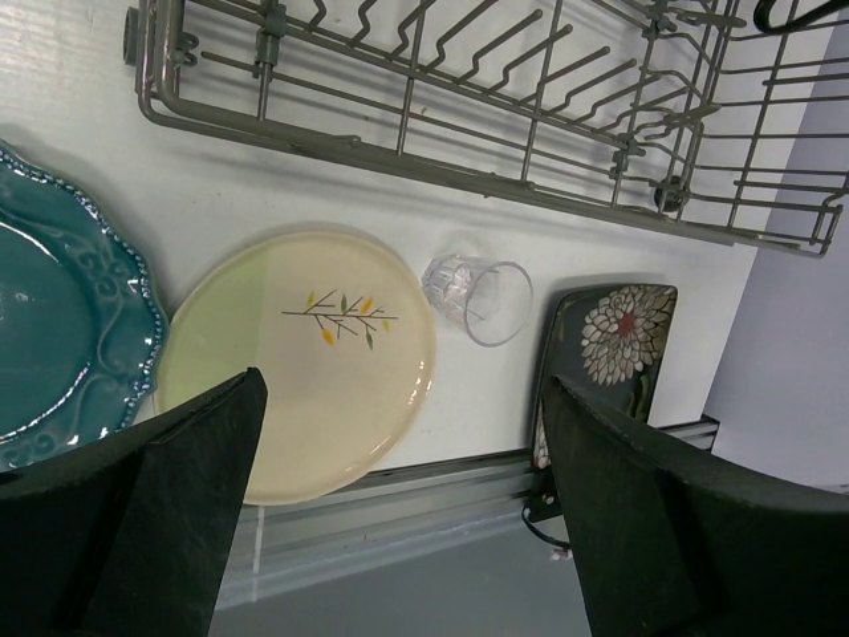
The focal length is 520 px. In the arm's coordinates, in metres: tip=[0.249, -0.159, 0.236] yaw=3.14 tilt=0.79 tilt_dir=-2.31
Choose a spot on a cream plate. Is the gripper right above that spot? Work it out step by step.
Cream plate: at (323, 311)
Spot straight below the gripper: (217, 252)
Error right in the picture ≈ 0.066 m
Error up in the picture ≈ -0.048 m
Picture right, in the arm's axes = (cos(yaw), sin(yaw)) = (cos(3.14), sin(3.14)) = (-1.000, 0.002)
Picture up, in the arm's axes = (-sin(yaw), cos(yaw)) = (-0.002, -1.000)
Move = error right × picture right + error up × picture up = 0.066 × (-1.000, 0.002) + (-0.048) × (-0.002, -1.000) = (-0.066, 0.048) m
New position = tip + move = (0.249, -0.159) + (-0.066, 0.048) = (0.183, -0.111) m
Distance to move = √((-0.066)² + 0.048²) = 0.082 m
Lined up (within 0.02 m)? 0.082 ≥ 0.02, so no
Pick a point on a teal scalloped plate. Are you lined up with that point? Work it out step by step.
Teal scalloped plate: at (84, 325)
Spot straight below the gripper: (217, 252)
Error right in the picture ≈ -0.079 m
Error up in the picture ≈ -0.032 m
Picture right, in the arm's axes = (cos(yaw), sin(yaw)) = (cos(3.14), sin(3.14)) = (-1.000, 0.002)
Picture up, in the arm's axes = (-sin(yaw), cos(yaw)) = (-0.002, -1.000)
Move = error right × picture right + error up × picture up = -0.079 × (-1.000, 0.002) + (-0.032) × (-0.002, -1.000) = (0.079, 0.032) m
New position = tip + move = (0.249, -0.159) + (0.079, 0.032) = (0.328, -0.127) m
Distance to move = √(0.079² + 0.032²) = 0.085 m
Lined up (within 0.02 m)? 0.085 ≥ 0.02, so no
